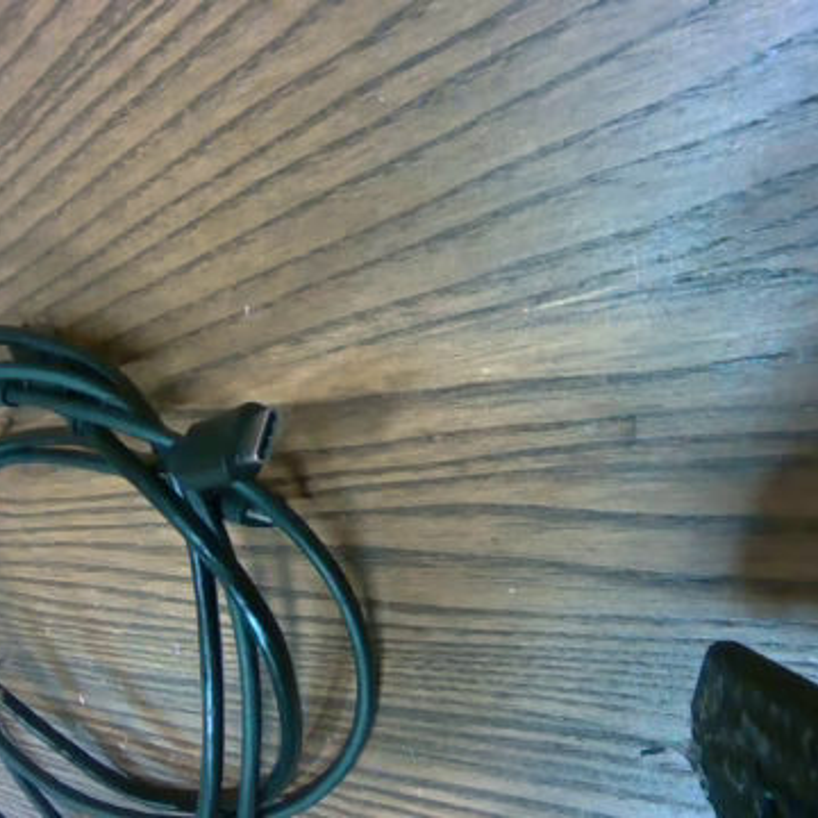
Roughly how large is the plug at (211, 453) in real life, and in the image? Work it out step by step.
Physical span ≈ 2.4 cm
Endpoints: (168, 470), (276, 429)
Span in pixels = √((276 − 168)² + (470 − 429)²) = 116 px
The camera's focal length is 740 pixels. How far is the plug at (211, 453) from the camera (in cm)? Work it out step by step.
Distance from the camera = focal length × physical span / span in pixels = 740 × 2.4 / 116 = 15.3 cm
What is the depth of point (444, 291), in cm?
12.8
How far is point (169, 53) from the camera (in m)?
0.154
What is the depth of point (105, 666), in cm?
20.9
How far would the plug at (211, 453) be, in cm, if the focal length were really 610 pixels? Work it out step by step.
Distance from the camera = focal length × physical span / span in pixels = 610 × 2.4 / 116 = 12.6 cm
